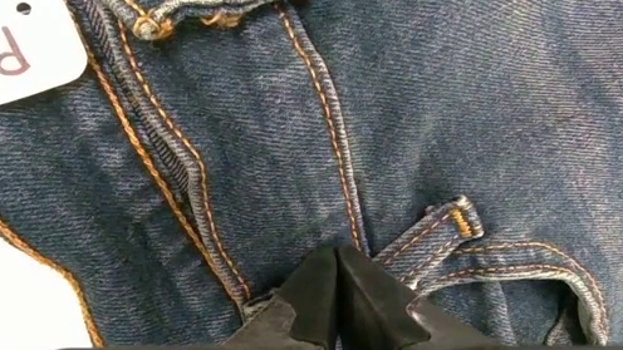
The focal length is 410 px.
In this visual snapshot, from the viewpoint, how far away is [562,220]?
0.125m

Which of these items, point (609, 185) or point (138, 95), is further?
point (609, 185)

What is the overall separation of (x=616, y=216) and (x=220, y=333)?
0.414ft

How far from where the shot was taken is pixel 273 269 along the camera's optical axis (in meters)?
0.105

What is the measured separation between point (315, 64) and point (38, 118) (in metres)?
0.064

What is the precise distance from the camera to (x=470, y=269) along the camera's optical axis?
11.9 centimetres

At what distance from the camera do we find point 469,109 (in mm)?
114

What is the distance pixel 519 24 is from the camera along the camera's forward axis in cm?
11.4

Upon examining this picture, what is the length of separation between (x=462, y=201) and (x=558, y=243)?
3.8 cm

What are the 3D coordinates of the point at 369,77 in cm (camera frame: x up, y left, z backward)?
(2.5, -1.5, -10.6)

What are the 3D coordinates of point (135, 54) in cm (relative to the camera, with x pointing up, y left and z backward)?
(2.7, 4.0, -9.0)

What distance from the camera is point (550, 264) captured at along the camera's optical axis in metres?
0.123

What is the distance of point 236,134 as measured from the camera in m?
0.099

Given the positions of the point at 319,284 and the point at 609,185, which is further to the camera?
the point at 609,185

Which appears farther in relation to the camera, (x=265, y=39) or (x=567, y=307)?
(x=567, y=307)

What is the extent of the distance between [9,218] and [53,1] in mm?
48

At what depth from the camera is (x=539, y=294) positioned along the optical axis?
5.26 inches

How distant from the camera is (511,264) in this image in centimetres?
12.0

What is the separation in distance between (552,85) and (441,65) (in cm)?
3.6

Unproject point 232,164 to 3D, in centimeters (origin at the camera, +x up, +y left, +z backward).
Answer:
(0.2, 1.9, -9.9)

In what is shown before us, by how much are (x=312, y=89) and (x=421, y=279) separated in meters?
0.060
